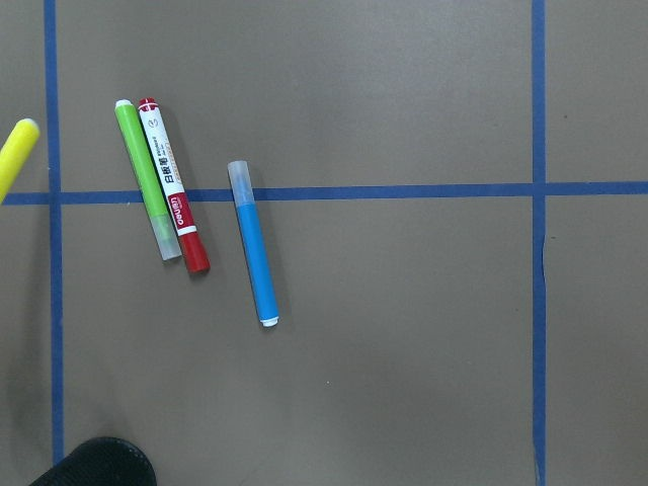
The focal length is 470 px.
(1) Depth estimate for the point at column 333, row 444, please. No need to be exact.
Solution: 38 centimeters.
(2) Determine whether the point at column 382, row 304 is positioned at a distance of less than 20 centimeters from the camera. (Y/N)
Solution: N.
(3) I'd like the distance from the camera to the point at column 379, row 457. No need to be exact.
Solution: 38 centimeters.
